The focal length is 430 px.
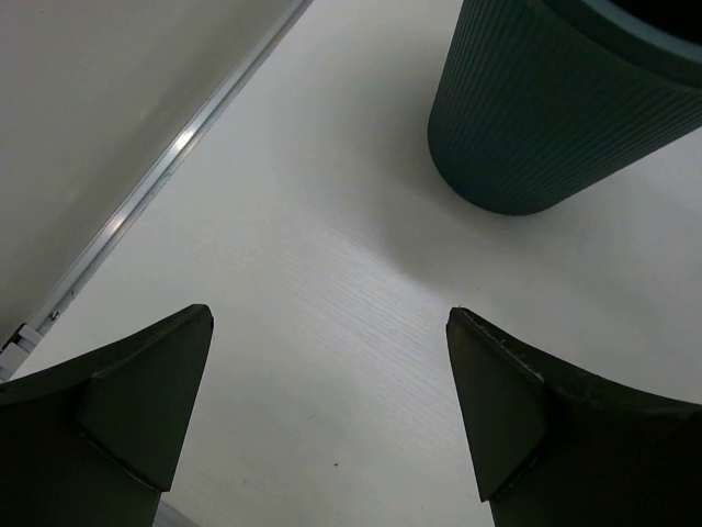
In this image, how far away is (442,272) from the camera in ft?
1.317

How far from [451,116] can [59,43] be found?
313 millimetres

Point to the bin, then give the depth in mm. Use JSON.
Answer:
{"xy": [548, 121], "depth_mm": 263}

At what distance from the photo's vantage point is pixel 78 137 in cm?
37.2

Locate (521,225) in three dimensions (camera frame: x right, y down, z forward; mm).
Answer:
(174, -41, 418)

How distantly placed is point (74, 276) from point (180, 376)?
333mm

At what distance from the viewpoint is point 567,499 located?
0.073 metres

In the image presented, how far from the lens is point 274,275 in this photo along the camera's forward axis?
0.391 meters

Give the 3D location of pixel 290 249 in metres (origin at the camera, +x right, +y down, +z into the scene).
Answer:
(-0.048, -0.017, 0.398)

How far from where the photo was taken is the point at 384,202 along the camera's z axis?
16.34 inches

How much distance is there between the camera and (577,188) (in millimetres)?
350

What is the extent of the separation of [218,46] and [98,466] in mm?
458

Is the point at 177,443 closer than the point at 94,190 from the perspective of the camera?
Yes

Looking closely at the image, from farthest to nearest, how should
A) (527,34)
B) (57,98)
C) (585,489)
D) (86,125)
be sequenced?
(86,125), (57,98), (527,34), (585,489)

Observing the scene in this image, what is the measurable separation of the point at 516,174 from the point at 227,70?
12.37 inches

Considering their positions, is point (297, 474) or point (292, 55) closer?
point (297, 474)

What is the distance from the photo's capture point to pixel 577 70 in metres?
0.217

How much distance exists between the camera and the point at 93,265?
0.391 metres

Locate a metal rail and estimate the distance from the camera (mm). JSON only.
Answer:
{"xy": [165, 165], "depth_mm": 413}
